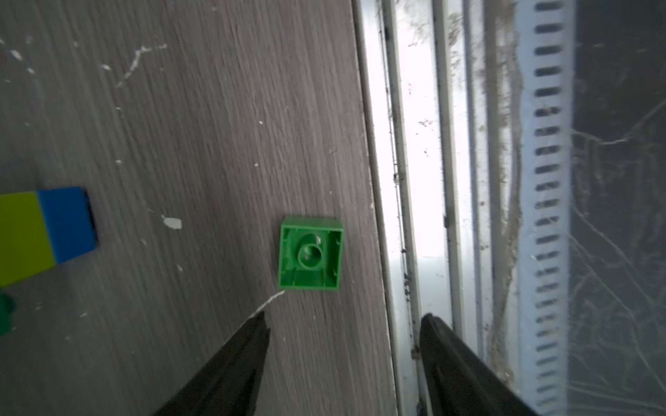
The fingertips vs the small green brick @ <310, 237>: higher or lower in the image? lower
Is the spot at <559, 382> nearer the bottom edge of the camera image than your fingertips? yes
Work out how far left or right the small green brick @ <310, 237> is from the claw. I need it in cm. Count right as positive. -1.5
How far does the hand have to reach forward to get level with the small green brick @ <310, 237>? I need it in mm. 38
